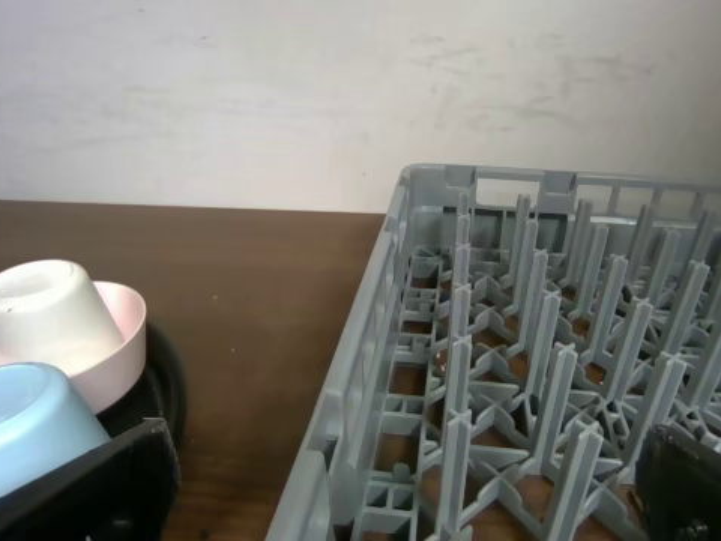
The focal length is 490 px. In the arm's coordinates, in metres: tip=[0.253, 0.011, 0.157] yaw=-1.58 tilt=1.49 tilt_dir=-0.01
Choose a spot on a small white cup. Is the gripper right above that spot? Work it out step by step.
Small white cup: at (47, 323)
Where the gripper would land: below the image
Error right in the image ≈ -0.213 m
Error up in the image ≈ 0.169 m
Image right, in the arm's axes = (cos(yaw), sin(yaw)) = (cos(-1.58), sin(-1.58)) = (-0.009, -1.000)
Image up, in the arm's axes = (-sin(yaw), cos(yaw)) = (1.000, -0.009)
Move = error right × image right + error up × image up = -0.213 × (-0.009, -1.000) + 0.169 × (1.000, -0.009) = (0.171, 0.211) m
New position = tip + move = (0.253, 0.011) + (0.171, 0.211) = (0.424, 0.222) m
Distance to move = √(0.171² + 0.211²) = 0.272 m
Lined up (within 0.02 m)? 0.272 ≥ 0.02, so no
